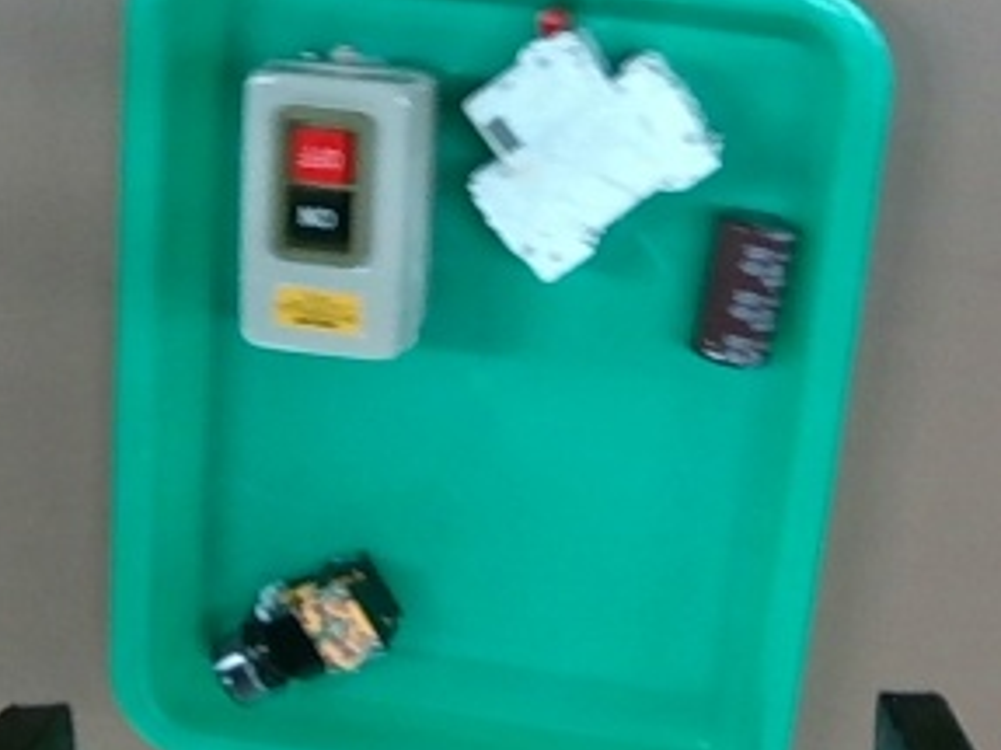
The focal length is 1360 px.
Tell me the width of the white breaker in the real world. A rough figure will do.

Something like 8cm.

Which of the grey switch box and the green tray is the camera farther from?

It would be the green tray.

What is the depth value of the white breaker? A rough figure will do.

Looks like 45cm.

